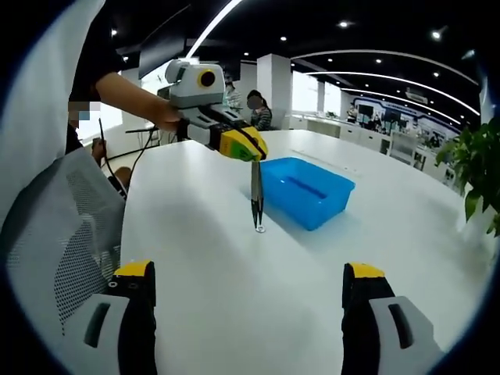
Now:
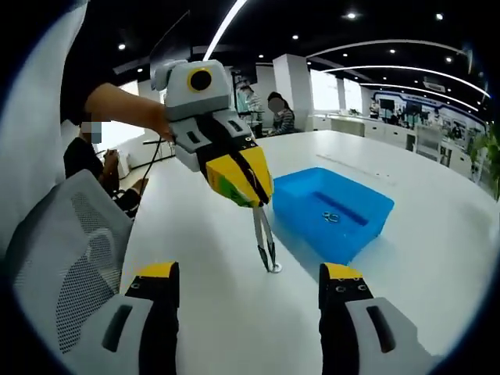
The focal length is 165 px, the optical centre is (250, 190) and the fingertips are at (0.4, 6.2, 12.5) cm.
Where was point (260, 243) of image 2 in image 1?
[254, 195]
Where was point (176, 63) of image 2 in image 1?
[187, 62]
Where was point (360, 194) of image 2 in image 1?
[325, 178]
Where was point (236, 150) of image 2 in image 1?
[239, 128]
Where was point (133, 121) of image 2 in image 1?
[133, 109]
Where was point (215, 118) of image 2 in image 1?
[213, 109]
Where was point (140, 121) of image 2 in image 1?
[140, 110]
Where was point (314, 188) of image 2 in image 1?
[289, 174]
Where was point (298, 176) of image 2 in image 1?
[276, 162]
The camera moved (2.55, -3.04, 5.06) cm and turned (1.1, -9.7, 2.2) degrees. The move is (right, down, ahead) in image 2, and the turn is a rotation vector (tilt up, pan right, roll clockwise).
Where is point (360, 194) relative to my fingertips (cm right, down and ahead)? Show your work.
In image 1: (325, 178)
Lens distortion: too large to triangulate
Estimated depth: about 21.7 cm
Right of the camera: about 17.2 cm
Down from the camera: about 0.7 cm
Offset = (right, down, depth) - fingertips = (17.2, 0.7, 21.7) - (0.4, 6.2, 12.5) = (16.8, -5.5, 9.2) cm
Is that point where the fingertips would close? no
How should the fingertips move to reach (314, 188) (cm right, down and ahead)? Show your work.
In image 1: (289, 174)
Lens distortion: small
Corrected for the turn = (289, 174) rotated by (-1.1, 9.7, -2.2) degrees = (319, 174)
Shift in y = 174 - 188 = -14 px
Pixels from centre = 174 - 190 = -16 px
Depth = (focal length * move down - pixels from centre * move ahead) / shift = (165 * (-3.04) - (-16) * 5.06) / (-14) = (-501.6 - (-80.96)) / (-14) = -420.64 / (-14) = 30.0 cm
Right of the camera: about 12.3 cm
Down from the camera: about -0.4 cm
Offset = (right, down, depth) - fingertips = (12.3, -0.4, 30.0) - (0.4, 6.2, 12.5) = (11.9, -6.6, 17.5) cm
Is that point where the fingertips would close? no
